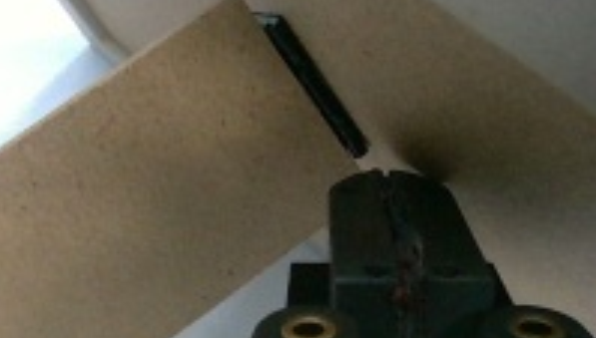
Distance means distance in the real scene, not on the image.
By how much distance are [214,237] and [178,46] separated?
42 mm

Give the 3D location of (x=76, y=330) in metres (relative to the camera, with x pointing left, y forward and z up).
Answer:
(0.046, 0.136, -0.034)

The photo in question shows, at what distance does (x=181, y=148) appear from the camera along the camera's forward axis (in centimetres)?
13.7

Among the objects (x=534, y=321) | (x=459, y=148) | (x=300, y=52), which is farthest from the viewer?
(x=300, y=52)

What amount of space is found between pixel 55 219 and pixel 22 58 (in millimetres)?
170

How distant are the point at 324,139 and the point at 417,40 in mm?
44

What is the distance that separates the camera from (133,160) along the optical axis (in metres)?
0.134

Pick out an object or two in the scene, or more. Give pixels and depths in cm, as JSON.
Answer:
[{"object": "brown cardboard stand leg", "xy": [34, 282], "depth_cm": 13.1}]

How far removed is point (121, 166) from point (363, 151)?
57 millimetres

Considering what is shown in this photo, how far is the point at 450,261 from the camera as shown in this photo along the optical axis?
0.084 meters

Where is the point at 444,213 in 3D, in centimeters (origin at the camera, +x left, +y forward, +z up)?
(-2.3, 9.9, -0.7)

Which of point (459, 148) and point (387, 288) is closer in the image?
point (387, 288)

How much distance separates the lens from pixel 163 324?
144mm

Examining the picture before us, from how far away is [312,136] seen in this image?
0.148 metres

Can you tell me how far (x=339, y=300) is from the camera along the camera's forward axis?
8.2 cm

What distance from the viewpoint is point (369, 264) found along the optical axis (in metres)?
0.084

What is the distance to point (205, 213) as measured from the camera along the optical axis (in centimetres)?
14.2

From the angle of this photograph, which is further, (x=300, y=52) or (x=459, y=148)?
(x=300, y=52)
